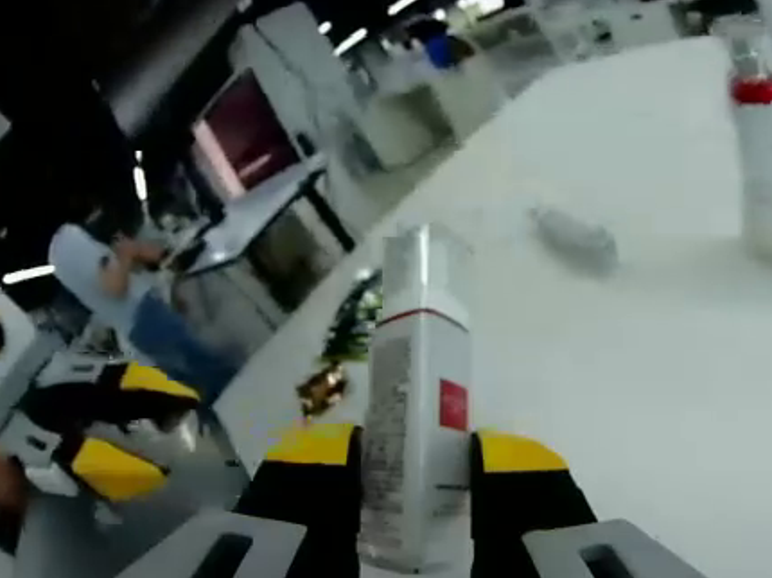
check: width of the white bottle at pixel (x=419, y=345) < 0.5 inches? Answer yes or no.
No.
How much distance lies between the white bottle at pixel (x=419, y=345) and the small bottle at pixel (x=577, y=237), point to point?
The 3D distance between the white bottle at pixel (x=419, y=345) and the small bottle at pixel (x=577, y=237) comes to 9.2 inches.
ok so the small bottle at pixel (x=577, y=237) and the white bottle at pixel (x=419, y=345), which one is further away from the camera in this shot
Depth comparison of the small bottle at pixel (x=577, y=237) and the white bottle at pixel (x=419, y=345): the farther is the small bottle.
